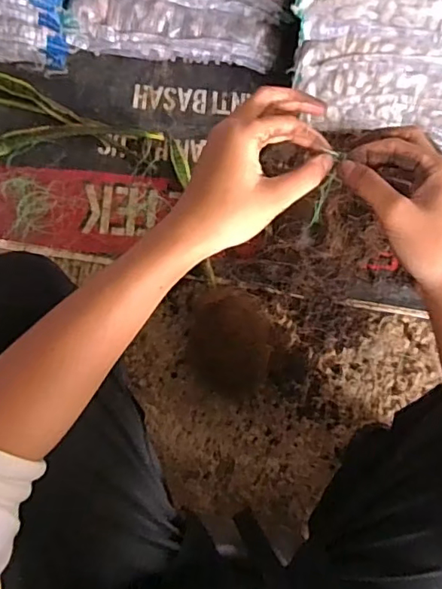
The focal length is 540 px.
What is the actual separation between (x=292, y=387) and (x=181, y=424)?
169 mm

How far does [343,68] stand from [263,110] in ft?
1.444

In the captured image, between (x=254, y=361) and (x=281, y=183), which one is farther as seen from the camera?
(x=254, y=361)

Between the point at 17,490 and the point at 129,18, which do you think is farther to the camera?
the point at 129,18

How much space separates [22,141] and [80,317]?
1.950 feet

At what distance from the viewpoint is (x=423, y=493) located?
1.400 ft

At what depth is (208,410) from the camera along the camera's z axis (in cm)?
77.0

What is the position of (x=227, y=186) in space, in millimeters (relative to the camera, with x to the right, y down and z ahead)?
(4, -69, 343)

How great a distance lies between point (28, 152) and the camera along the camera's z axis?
839 millimetres

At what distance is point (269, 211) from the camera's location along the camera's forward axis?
0.348m

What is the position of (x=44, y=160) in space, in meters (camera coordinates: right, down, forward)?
(-0.270, -0.205, 0.841)

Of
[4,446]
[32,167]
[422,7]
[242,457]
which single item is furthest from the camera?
[32,167]

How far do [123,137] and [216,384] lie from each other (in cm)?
40.6

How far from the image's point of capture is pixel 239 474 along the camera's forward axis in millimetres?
750

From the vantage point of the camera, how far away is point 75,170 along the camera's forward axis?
83.0 cm

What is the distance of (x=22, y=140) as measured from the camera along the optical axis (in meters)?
0.837

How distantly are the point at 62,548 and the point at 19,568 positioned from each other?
3.3 centimetres

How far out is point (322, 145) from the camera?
36.6 centimetres

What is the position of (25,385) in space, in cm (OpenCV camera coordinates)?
(-11.8, 5.5, 33.2)

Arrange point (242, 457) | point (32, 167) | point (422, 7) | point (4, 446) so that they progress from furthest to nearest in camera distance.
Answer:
1. point (32, 167)
2. point (242, 457)
3. point (422, 7)
4. point (4, 446)

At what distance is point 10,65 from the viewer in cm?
87.9

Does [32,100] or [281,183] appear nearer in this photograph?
[281,183]

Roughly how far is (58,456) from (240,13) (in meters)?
0.674
